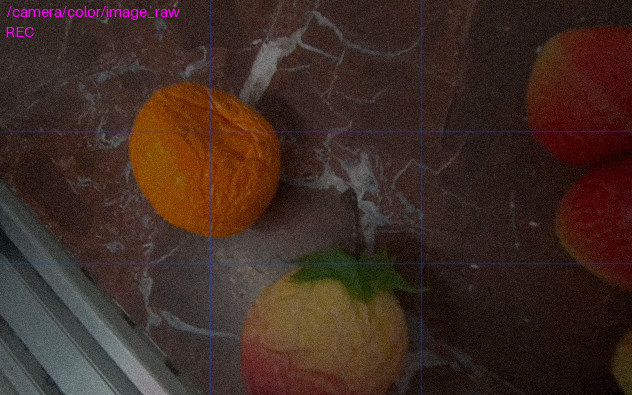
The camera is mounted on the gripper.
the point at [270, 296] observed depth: 113 mm
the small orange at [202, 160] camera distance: 124 mm
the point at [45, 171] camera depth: 195 mm
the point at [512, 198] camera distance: 134 mm
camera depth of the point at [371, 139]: 150 mm
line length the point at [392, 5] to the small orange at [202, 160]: 89 mm
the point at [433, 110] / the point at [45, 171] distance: 180 mm
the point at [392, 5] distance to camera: 152 mm
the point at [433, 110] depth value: 145 mm
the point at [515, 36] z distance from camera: 139 mm
